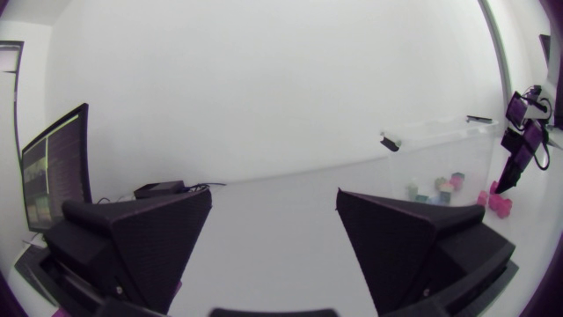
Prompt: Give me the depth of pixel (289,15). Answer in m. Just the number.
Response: 0.692

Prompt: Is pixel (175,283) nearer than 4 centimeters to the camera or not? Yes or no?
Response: no

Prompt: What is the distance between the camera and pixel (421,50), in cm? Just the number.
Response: 65.0

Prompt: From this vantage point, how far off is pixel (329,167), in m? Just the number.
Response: 0.787

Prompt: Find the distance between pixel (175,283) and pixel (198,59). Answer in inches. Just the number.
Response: 33.9

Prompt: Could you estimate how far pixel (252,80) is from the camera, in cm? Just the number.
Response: 75.5

